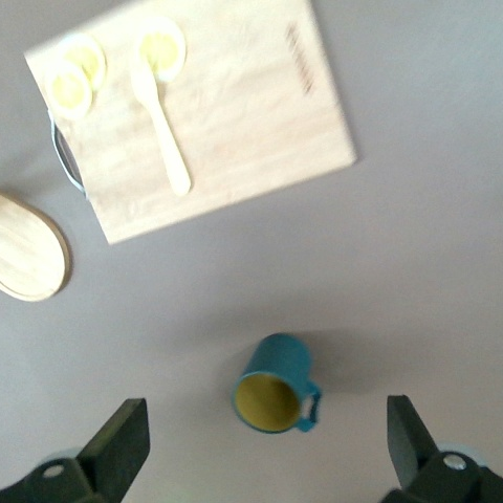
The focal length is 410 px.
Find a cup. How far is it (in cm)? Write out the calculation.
Position in the image: (274, 390)
Edges: (277, 333), (277, 432)
Apparent size = 432 - 333 = 99 px
Actual size: about 11.8 cm
Depth = focal length * actual size / apparent size = 410 * 11.8 / 99 = 48.9 cm
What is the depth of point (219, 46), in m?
0.426
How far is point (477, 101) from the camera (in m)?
0.416
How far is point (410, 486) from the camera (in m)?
0.093
